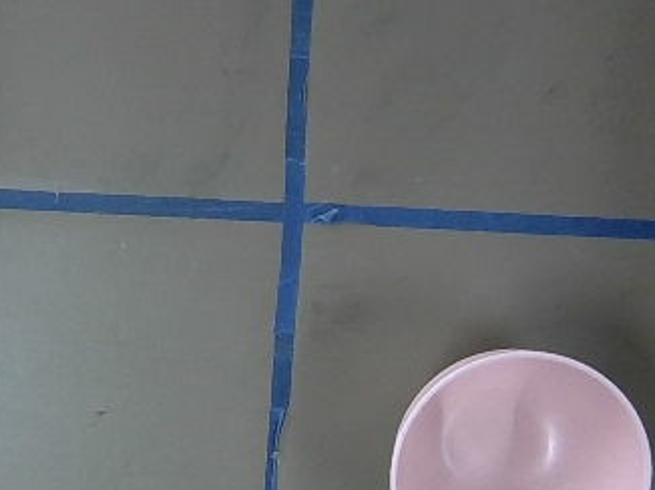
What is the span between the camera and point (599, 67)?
0.47 metres

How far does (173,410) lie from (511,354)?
0.566 feet

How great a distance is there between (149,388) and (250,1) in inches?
7.87

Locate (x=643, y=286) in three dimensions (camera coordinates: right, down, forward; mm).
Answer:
(158, 21, 483)

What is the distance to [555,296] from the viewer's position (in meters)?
0.48

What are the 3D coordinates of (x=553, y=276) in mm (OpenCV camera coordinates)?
(113, 16, 479)

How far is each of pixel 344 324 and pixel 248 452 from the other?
0.275 feet

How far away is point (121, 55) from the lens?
0.45 metres

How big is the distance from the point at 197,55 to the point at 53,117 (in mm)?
77

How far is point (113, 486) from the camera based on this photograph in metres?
0.48

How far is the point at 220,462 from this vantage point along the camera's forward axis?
47.9 cm

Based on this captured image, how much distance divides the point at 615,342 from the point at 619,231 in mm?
57

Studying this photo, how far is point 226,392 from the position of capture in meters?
0.47

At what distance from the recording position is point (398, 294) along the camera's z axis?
1.557 feet

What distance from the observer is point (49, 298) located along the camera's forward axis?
0.46 meters

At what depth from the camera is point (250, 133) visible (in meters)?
0.46

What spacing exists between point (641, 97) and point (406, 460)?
0.21m

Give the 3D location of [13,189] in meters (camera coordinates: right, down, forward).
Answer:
(-0.156, -0.028, 0.453)
